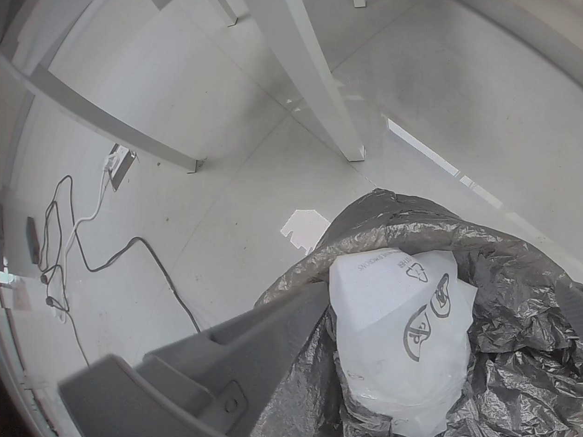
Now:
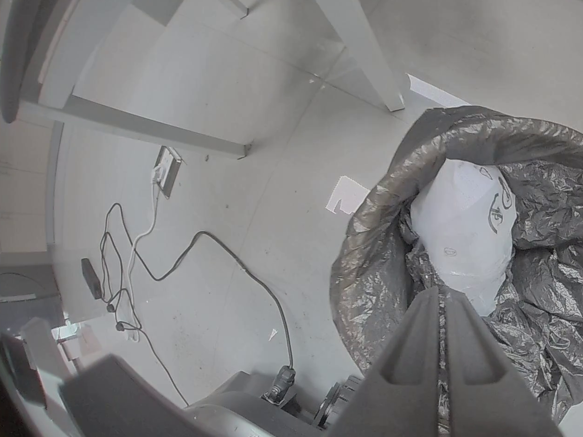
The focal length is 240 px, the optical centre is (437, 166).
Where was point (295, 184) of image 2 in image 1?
[237, 215]
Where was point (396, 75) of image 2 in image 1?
[361, 123]
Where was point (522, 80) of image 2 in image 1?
[491, 150]
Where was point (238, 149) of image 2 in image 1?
[189, 164]
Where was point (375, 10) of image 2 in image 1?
[358, 51]
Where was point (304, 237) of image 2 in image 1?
[236, 273]
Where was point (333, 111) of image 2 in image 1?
[291, 148]
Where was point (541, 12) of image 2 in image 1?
[523, 82]
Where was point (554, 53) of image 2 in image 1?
[528, 125]
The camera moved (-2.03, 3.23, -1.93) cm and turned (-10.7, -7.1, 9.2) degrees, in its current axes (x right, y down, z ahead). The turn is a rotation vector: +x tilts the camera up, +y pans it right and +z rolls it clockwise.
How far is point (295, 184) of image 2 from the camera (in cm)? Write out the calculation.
In image 1: (237, 215)
Lens distortion: too large to triangulate
Estimated depth ≈ 39.0 cm
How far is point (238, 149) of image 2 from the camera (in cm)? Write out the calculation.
In image 1: (189, 164)
Lens distortion: too large to triangulate
Estimated depth ≈ 37.7 cm
